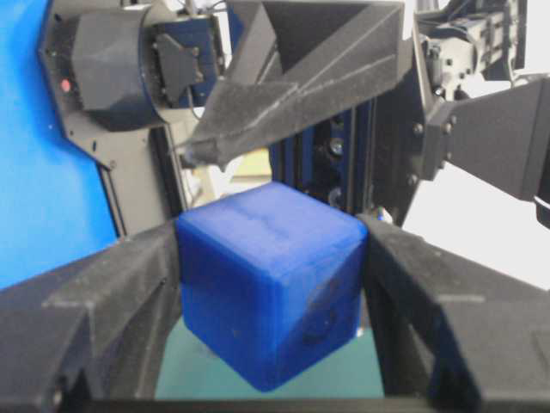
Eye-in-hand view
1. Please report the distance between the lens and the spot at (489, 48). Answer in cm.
47.0 centimeters
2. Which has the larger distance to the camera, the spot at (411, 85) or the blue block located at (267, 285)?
The spot at (411, 85)
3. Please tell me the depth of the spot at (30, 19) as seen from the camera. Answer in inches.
20.1 inches
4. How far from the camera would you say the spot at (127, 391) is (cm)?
12.0 centimeters
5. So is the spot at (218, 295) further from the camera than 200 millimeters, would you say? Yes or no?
No
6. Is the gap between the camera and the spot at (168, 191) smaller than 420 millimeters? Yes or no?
No
